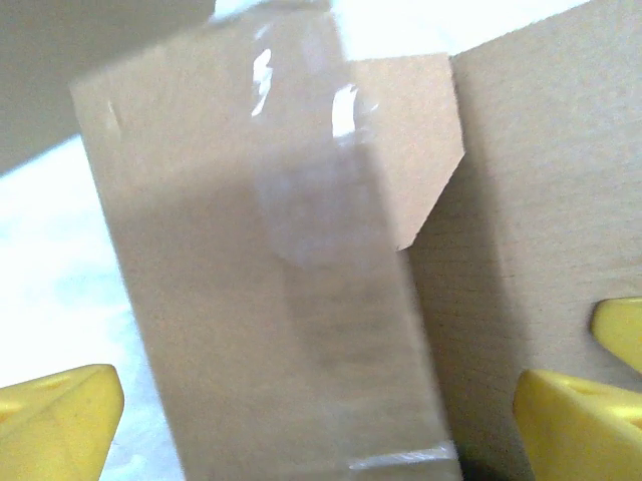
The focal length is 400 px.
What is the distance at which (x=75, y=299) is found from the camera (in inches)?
10.69

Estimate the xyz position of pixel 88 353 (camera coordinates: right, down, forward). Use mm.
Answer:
(-155, 75, 269)

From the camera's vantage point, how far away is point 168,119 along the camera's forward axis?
0.346ft

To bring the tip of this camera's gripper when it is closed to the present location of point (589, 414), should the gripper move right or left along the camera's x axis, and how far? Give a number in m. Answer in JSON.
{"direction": "right", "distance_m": 0.049}

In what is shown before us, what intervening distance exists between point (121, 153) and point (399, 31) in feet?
1.252

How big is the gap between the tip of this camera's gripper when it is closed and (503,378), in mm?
113

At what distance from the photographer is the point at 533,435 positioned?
87mm

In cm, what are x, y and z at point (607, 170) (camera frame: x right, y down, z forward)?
(10.1, -2.5, 13.5)

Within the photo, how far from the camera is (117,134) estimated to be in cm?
10.6

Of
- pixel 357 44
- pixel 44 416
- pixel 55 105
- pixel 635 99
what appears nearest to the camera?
pixel 44 416

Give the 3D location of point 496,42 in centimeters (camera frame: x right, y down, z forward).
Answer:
(6.7, -7.4, 14.3)

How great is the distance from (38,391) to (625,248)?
175 mm

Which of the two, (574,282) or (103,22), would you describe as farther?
(103,22)

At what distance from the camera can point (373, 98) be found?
0.427 feet

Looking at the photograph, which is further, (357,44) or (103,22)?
(357,44)

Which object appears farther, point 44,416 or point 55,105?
point 55,105

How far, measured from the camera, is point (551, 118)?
13.9 centimetres

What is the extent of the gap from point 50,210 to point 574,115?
0.310 metres

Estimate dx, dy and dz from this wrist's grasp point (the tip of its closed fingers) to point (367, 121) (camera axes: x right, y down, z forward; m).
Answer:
(0.017, -0.075, 0.036)

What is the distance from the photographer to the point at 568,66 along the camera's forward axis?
135mm

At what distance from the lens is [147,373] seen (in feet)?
0.918

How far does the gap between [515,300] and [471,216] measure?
0.037m

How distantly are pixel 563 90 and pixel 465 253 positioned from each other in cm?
7.0

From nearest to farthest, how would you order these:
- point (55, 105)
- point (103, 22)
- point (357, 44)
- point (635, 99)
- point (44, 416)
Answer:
point (44, 416) < point (635, 99) < point (103, 22) < point (55, 105) < point (357, 44)

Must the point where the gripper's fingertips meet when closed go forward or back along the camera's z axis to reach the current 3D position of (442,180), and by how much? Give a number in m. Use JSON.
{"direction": "forward", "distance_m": 0.055}

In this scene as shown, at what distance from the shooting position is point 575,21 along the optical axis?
0.134 metres

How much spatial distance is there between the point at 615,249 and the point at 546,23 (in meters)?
0.083
